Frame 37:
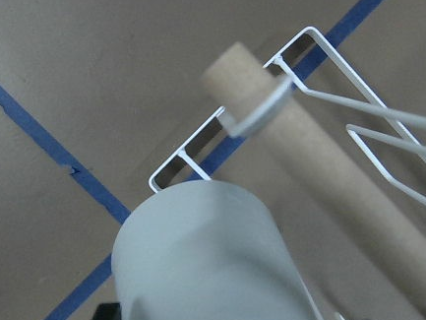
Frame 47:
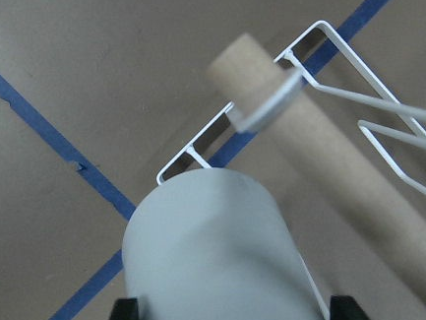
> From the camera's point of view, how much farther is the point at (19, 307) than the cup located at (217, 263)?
14.4 centimetres
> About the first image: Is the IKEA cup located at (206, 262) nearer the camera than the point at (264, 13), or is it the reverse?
The IKEA cup located at (206, 262)
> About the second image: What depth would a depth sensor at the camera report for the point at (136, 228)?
18.0 centimetres
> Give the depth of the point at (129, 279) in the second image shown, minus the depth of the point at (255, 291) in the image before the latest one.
3.2 centimetres
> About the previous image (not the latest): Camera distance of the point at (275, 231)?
18.8 centimetres
